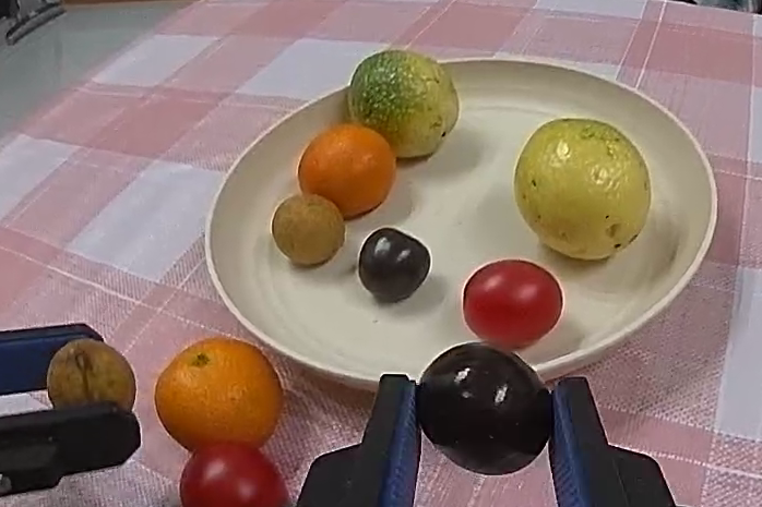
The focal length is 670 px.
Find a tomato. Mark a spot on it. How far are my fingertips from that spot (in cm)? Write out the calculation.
Where the fingertips would meet: at (482, 420), depth ~ 12.9 cm
Tomato: at (511, 301), depth ~ 18.7 cm
Forward = object depth - fingertip depth = 18.7 - 12.9 = 5.8 cm
Right of the fingertips ~ 0.8 cm
Down from the fingertips ~ -1.8 cm
Straight-line distance = sqrt(forward**2 + right**2 + down**2) = sqrt(5.8**2 + 0.8**2 + (-1.8)**2) = 6.1 cm
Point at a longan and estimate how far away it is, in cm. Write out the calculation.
Position in the image: (309, 228)
Opposite edges: (280, 202), (334, 256)
Apparent size = sqrt((334 - 280)**2 + (256 - 202)**2) = 76 px
Physical size ~ 2.7 cm
Distance from the camera = focal length * physical size / apparent size = 670 * 2.7 / 76 = 23.8 cm
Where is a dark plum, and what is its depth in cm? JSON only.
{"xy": [486, 410], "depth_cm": 9.9}
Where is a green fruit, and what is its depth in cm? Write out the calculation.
Position in the image: (404, 101)
Opposite edges: (363, 61), (447, 135)
Apparent size = sqrt((447 - 363)**2 + (135 - 61)**2) = 112 px
Physical size ~ 4.7 cm
Distance from the camera = focal length * physical size / apparent size = 670 * 4.7 / 112 = 28.1 cm
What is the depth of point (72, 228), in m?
0.278
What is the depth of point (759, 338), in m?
0.206
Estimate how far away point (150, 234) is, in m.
0.269
